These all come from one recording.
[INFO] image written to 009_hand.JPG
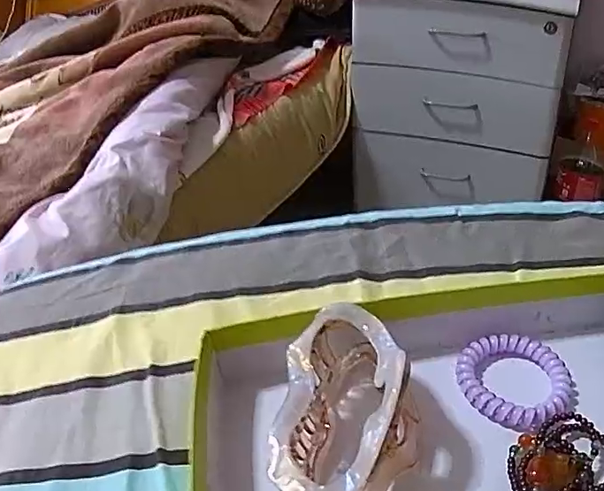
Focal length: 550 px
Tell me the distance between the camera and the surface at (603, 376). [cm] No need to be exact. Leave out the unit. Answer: 22
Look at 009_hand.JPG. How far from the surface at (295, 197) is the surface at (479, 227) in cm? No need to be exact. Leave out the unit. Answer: 89
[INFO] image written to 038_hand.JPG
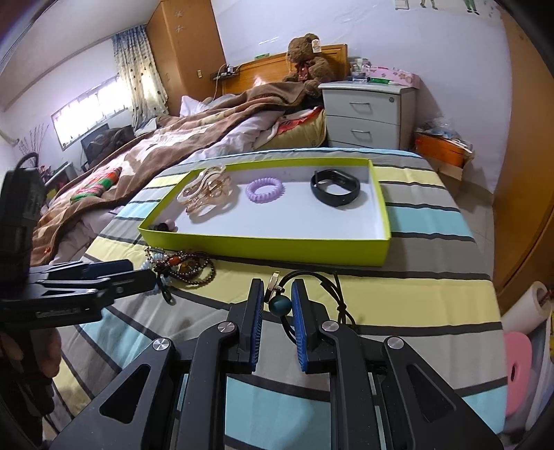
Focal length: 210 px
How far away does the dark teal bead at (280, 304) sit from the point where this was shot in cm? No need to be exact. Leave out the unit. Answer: 11
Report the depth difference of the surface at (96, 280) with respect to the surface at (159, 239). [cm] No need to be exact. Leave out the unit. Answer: -11
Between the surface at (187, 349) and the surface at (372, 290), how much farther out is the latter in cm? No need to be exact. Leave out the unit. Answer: 9
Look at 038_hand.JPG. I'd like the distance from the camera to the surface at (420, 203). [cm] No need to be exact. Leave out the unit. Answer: 21
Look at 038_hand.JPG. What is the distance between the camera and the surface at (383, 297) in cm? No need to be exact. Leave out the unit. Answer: 15
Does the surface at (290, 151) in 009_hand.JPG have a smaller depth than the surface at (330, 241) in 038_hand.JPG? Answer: no
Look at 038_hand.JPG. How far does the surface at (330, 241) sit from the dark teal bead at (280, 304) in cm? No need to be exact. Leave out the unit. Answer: 7
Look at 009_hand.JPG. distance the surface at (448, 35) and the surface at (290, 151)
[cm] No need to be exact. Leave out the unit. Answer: 33
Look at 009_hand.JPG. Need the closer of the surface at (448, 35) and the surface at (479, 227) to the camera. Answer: surface at (479, 227)
